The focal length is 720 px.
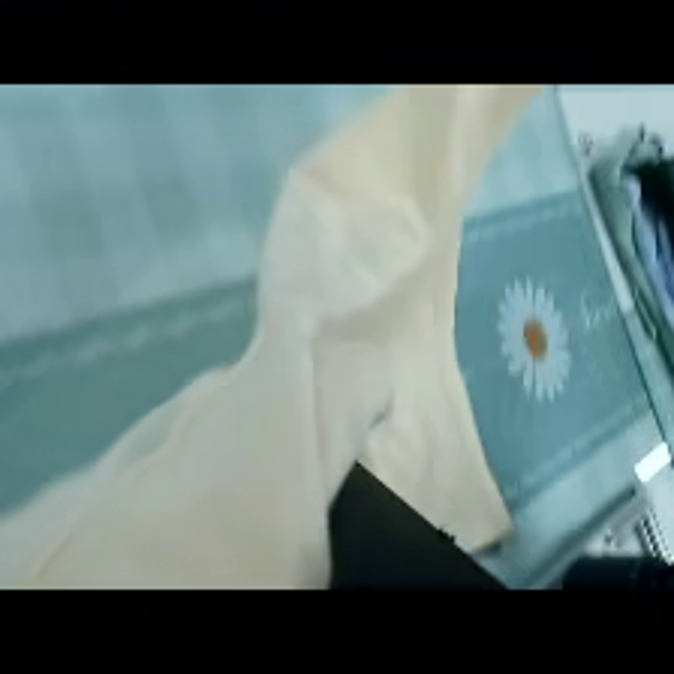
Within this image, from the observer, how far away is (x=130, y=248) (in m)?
0.497

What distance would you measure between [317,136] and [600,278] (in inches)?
17.28

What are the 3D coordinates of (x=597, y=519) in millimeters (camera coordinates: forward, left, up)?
(763, -299, -180)

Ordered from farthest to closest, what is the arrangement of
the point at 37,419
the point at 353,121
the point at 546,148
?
1. the point at 546,148
2. the point at 353,121
3. the point at 37,419

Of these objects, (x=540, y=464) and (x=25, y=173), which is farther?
(x=540, y=464)

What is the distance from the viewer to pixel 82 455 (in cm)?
45.9

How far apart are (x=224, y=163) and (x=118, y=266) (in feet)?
0.400

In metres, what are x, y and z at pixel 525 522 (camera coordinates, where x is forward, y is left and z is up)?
(0.696, -0.203, -0.167)

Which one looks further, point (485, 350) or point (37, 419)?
point (485, 350)

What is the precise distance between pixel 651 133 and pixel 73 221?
2.751 ft

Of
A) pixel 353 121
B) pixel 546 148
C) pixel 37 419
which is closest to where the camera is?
pixel 37 419

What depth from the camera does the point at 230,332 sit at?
0.541m

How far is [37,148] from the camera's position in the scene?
0.462 metres

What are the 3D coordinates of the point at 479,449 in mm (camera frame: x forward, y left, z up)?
(670, -154, -94)

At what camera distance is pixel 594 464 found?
2.572 feet

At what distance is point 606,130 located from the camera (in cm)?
94.8

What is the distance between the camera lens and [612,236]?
0.904m

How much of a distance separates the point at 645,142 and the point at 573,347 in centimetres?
34.7

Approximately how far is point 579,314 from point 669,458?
22.1cm

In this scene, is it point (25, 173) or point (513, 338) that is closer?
point (25, 173)

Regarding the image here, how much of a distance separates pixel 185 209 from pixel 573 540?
50.4 centimetres

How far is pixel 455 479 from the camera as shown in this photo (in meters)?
0.637

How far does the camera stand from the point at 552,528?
2.349 feet
